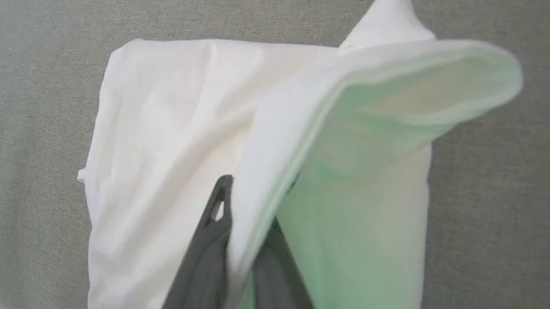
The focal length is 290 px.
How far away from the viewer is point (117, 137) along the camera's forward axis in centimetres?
18.8

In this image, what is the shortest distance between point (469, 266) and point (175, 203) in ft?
0.538

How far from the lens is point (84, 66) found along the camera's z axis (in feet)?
0.822

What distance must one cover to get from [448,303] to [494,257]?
3.2 centimetres

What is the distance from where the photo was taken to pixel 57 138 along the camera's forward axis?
237mm

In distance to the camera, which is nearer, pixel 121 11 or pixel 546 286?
pixel 546 286

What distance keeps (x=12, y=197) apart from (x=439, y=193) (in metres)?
0.349

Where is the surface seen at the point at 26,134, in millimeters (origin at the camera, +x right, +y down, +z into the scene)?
(-244, -19, 249)

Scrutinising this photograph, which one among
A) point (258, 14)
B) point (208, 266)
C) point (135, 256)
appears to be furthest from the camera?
point (258, 14)

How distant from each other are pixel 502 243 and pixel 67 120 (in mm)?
324

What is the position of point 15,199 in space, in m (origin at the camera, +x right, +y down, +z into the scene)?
(-0.247, 0.044, 0.240)

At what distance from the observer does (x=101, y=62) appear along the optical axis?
0.247 metres

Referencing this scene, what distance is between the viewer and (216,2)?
23.3cm

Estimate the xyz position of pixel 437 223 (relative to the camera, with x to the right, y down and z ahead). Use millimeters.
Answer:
(85, 36, 161)

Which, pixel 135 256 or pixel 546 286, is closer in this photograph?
pixel 546 286

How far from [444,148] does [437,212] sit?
3.6cm

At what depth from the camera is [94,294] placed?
19.5 cm

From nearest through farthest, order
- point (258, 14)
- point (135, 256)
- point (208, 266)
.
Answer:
point (208, 266), point (135, 256), point (258, 14)

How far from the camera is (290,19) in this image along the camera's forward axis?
8.29 inches

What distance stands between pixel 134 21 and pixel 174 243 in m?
0.210

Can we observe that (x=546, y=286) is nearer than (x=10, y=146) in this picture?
Yes

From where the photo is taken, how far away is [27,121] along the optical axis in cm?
25.3

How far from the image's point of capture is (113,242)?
0.593 feet
